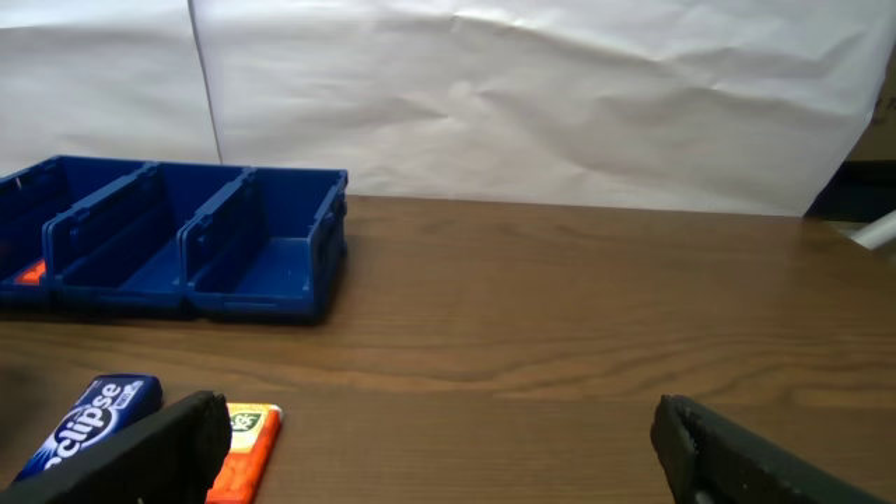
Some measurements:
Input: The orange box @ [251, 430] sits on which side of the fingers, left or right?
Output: left
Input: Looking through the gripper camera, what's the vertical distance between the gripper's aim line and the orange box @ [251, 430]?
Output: 14.3 centimeters down
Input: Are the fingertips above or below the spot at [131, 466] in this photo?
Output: above
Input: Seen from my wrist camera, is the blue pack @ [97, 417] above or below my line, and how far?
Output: 12.9 centimeters down
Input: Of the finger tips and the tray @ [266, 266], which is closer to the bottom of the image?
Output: the finger tips
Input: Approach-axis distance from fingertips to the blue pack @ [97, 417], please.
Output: 10.7 centimeters
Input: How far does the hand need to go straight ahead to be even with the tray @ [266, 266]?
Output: 31.1 centimeters
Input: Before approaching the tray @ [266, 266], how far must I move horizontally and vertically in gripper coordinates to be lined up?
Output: 18.0 centimeters left, 14.6 centimeters down
